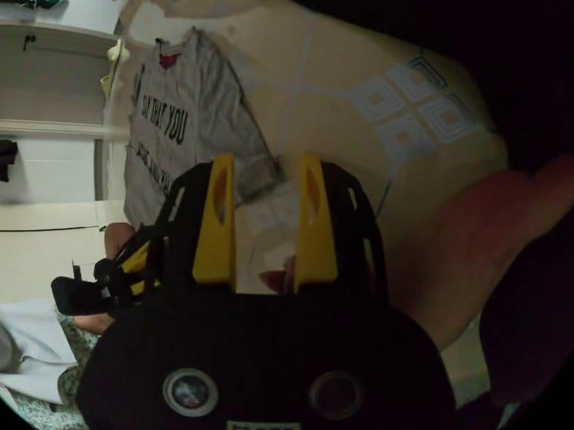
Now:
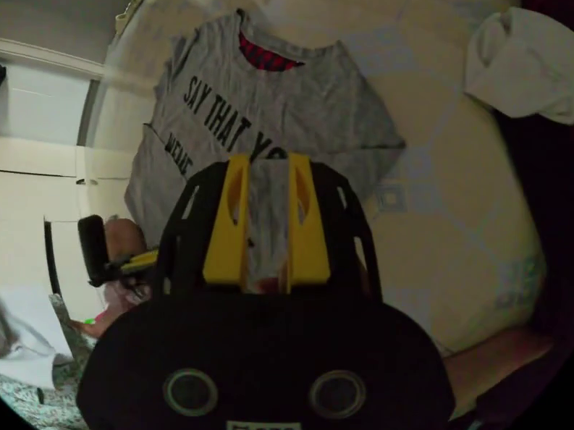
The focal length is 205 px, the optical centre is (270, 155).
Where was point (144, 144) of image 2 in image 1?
[128, 161]
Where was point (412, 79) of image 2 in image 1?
[229, 22]
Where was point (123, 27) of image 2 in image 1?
[109, 87]
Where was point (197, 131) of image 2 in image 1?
[148, 129]
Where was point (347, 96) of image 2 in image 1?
[199, 57]
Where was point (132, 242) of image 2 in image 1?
[127, 237]
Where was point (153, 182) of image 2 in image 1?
[135, 184]
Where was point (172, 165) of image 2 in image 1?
[141, 162]
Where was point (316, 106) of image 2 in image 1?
[189, 73]
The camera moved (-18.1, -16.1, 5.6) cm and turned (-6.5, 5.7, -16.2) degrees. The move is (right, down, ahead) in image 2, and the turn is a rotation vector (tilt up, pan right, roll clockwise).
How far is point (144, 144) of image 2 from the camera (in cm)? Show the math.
In image 1: (128, 161)
Lens distortion: too large to triangulate
Estimated depth ≈ 49.4 cm
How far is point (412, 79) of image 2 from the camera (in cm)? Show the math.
In image 1: (229, 22)
Lens distortion: too large to triangulate
Estimated depth ≈ 18.5 cm
